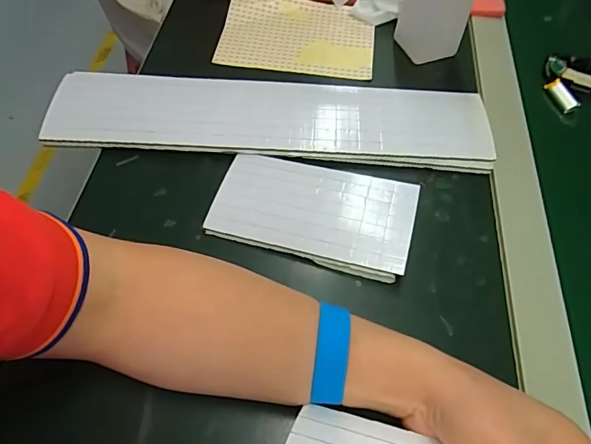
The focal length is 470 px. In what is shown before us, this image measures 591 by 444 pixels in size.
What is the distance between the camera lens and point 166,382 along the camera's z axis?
0.288m

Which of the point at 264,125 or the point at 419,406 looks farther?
the point at 264,125

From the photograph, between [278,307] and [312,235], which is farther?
[312,235]

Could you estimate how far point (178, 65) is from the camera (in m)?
0.501

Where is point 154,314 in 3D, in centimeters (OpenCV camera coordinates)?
(-8.3, 5.4, 27.5)

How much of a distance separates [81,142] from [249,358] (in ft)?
0.866

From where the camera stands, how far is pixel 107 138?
1.364 feet

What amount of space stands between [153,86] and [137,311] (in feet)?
0.875

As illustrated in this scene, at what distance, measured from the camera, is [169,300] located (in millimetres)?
278

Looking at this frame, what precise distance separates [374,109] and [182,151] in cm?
18.5

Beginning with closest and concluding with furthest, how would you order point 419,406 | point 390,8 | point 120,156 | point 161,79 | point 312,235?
point 419,406 < point 312,235 < point 120,156 < point 161,79 < point 390,8

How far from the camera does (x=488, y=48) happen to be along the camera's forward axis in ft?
2.025

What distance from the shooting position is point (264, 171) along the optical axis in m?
0.411

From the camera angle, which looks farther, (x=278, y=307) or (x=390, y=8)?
(x=390, y=8)

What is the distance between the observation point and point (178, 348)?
0.901 ft

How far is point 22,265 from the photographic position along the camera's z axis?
213mm

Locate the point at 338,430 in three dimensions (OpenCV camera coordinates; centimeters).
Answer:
(2.5, 12.2, 27.3)

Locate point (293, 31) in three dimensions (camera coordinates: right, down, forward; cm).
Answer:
(-0.2, -21.9, 53.6)

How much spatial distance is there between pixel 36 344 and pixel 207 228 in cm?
16.0

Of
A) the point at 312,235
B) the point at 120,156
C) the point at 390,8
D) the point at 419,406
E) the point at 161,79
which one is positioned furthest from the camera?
the point at 390,8

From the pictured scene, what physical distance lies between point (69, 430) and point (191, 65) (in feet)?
1.188

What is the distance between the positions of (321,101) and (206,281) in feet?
0.767

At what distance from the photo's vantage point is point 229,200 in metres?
0.393
